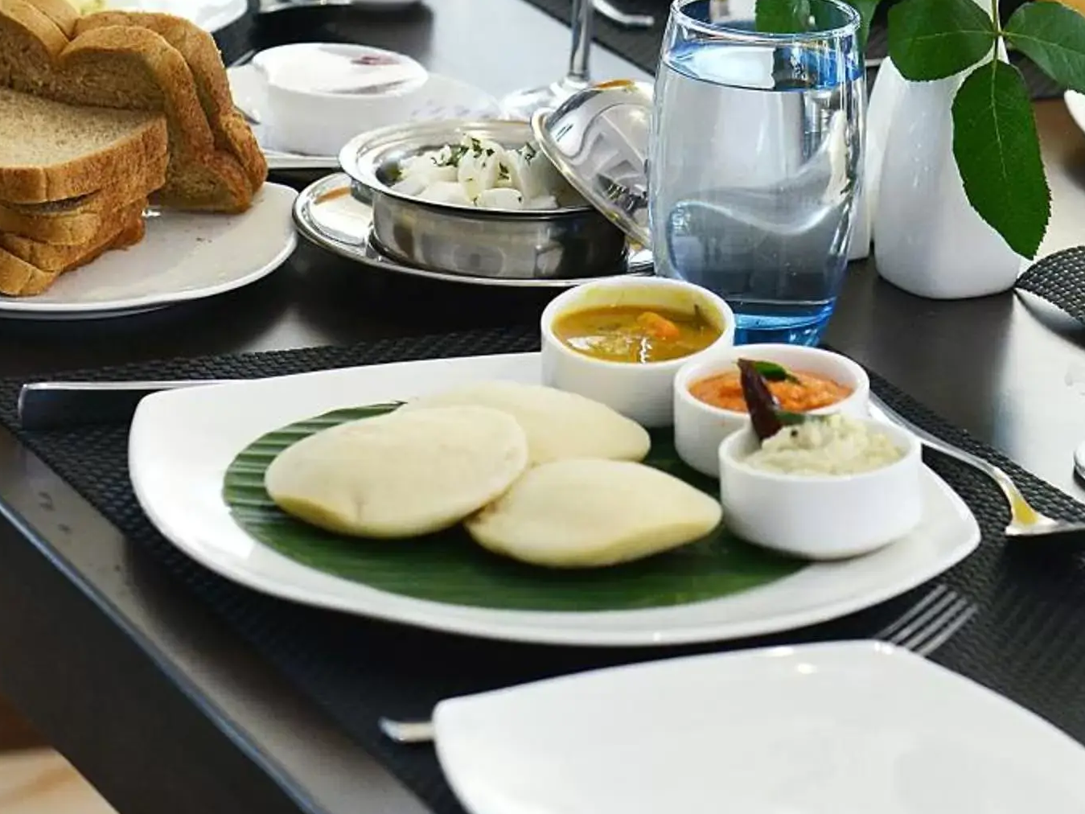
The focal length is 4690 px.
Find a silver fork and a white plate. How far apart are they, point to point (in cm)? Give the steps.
Silver fork: at (897, 634), depth ≈ 140.8 cm
White plate: at (255, 409), depth ≈ 150.3 cm
Difference across the image ≈ 21.3 cm
Depth difference = 150.3 − 140.8 = 9.5 cm
Straight-line distance = √(difference across the image² + depth difference²) = √(21.3² + 9.5²) = 23.3 cm
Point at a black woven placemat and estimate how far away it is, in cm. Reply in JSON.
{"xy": [1017, 643], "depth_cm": 141.0}
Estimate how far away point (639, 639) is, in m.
1.358
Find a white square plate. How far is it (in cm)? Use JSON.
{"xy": [791, 788], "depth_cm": 128.5}
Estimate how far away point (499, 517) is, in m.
1.403
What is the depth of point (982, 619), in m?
1.425
